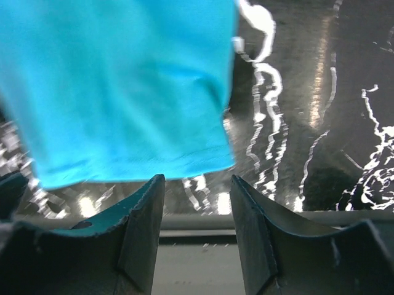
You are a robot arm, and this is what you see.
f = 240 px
Q: teleop check: sideways distance from claw to the teal t-shirt at pixel (117, 86)? Answer in mm. Tell me briefly.
A: Roughly 55mm left for the teal t-shirt at pixel (117, 86).
Q: From this vantage point, how far off is the teal t-shirt at pixel (117, 86)? Answer in mm. Tell me briefly.
A: 168mm, roughly.
